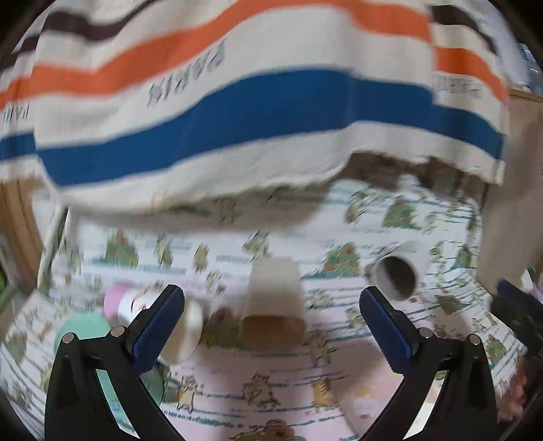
[INFO] distance camera to the point at <370, 155>: 41.8 centimeters
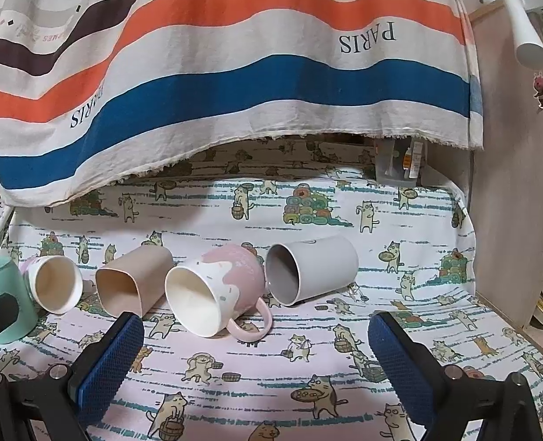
[INFO] distance camera to the point at <310, 44>: 31.4 centimeters
